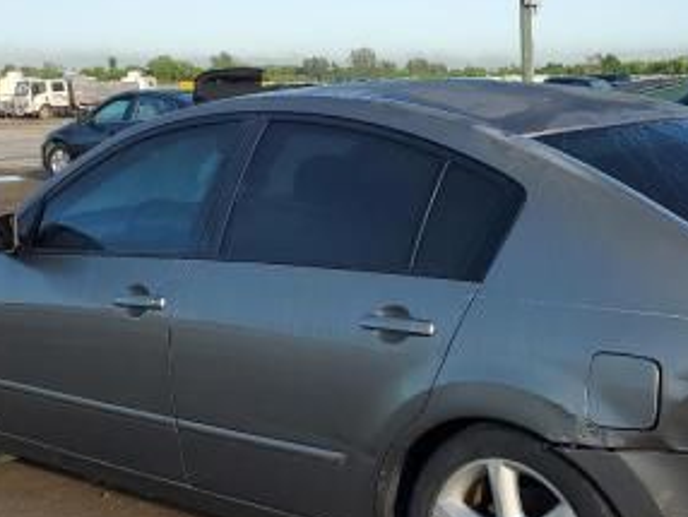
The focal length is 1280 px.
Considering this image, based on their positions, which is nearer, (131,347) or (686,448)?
(686,448)

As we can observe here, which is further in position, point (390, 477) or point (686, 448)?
point (390, 477)

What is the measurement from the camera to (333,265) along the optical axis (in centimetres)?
371

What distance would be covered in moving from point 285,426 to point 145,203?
1.10m

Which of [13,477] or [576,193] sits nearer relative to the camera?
[576,193]

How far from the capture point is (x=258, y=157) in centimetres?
409

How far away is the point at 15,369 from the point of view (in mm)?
4771

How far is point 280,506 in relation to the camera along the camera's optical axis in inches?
152

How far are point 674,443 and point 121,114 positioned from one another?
775 inches

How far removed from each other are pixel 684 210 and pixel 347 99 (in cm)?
119

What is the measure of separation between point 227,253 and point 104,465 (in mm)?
977

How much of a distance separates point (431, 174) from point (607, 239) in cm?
64

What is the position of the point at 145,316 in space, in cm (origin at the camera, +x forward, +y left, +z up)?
(420, 63, -19)

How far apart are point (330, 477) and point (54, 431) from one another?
1408mm

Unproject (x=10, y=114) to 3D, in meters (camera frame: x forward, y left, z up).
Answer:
(67.35, 16.56, 7.12)

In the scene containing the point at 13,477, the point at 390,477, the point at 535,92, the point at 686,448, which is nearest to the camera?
the point at 686,448

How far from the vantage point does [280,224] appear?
3924mm

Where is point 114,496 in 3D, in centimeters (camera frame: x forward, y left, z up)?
(507, 90, -93)

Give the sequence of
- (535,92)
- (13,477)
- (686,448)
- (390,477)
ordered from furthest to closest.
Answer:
1. (13,477)
2. (535,92)
3. (390,477)
4. (686,448)

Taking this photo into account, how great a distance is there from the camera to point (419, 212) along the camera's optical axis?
3568 millimetres

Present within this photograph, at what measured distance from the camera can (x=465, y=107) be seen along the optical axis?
12.7 ft

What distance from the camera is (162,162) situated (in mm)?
4466

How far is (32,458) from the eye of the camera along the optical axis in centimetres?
488
